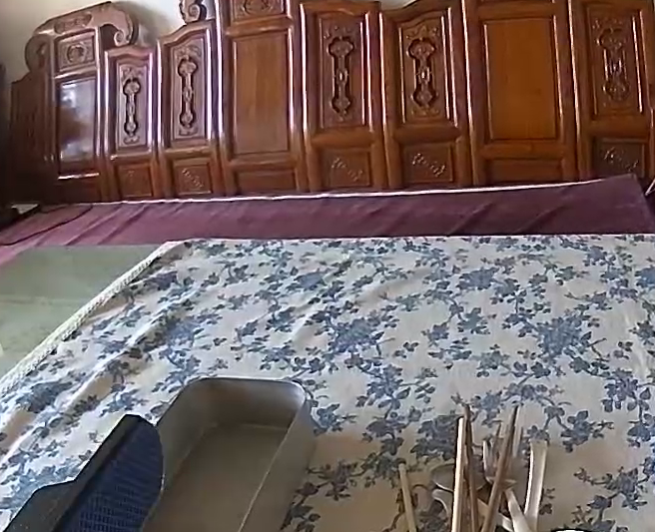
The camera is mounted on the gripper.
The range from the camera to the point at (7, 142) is 207.1 centimetres.
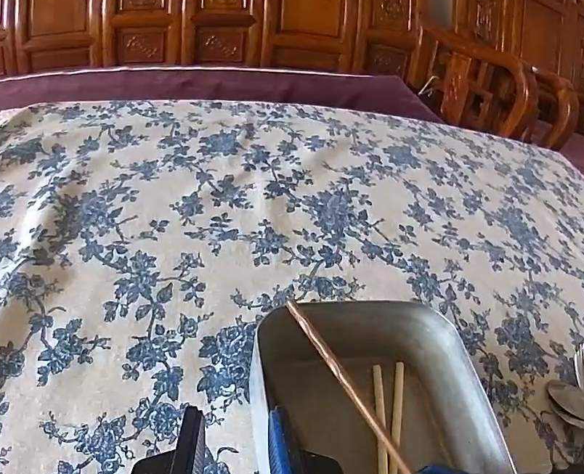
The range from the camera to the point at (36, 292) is 28.9 centimetres.
